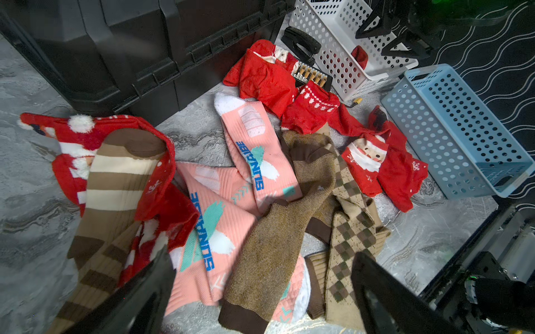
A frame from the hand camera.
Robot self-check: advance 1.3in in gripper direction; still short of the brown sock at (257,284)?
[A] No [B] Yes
B
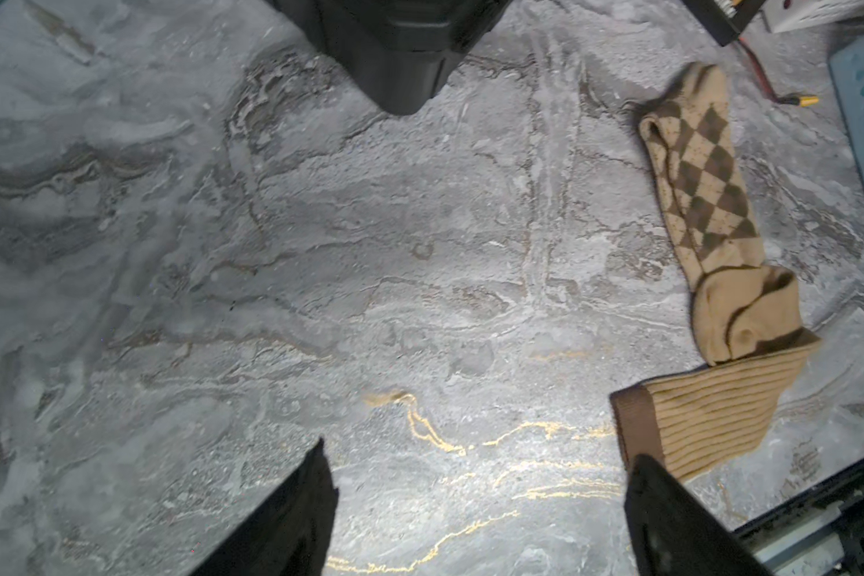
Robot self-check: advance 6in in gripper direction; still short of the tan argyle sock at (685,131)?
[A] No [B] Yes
B
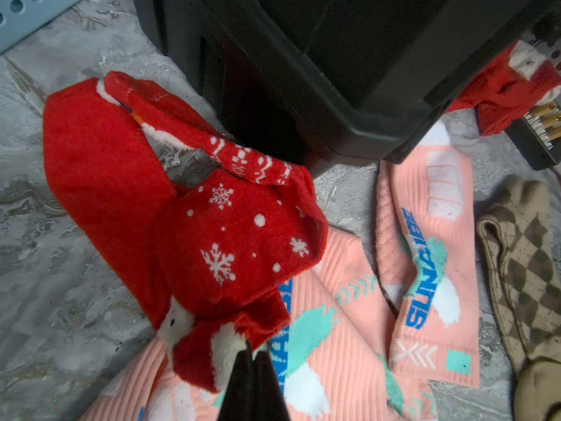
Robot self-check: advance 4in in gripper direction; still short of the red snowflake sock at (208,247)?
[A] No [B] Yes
A
